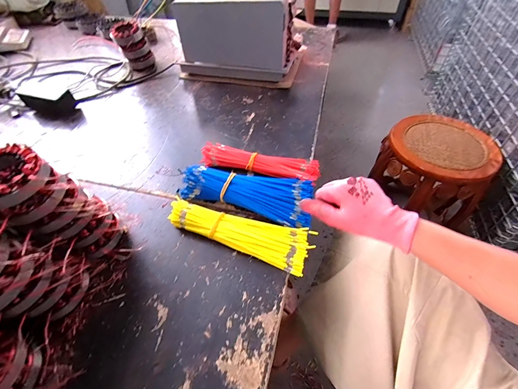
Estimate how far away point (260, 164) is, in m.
0.537
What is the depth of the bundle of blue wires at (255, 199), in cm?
49.1
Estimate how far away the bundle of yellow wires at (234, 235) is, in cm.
44.6
